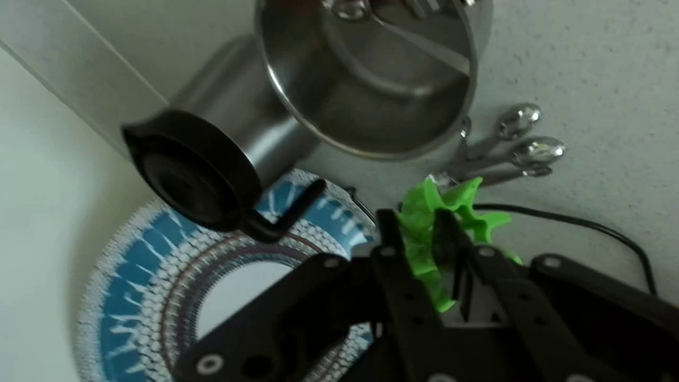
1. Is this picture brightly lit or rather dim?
Rather dim
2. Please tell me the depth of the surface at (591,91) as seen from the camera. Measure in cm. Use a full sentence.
The depth of the surface at (591,91) is 32.2 cm.
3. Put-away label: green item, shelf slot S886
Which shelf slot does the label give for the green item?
S886
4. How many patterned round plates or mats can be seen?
Just one
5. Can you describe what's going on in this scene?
A dark gripper is holding something bright green and crinkled above a pale speckled surface. Around it are an open metal container with utensils inside, a metal jug with a black lid and handle, some loose spoons and a dark cable. A round blue, white and brown patterned piece lies partly beneath the jug.
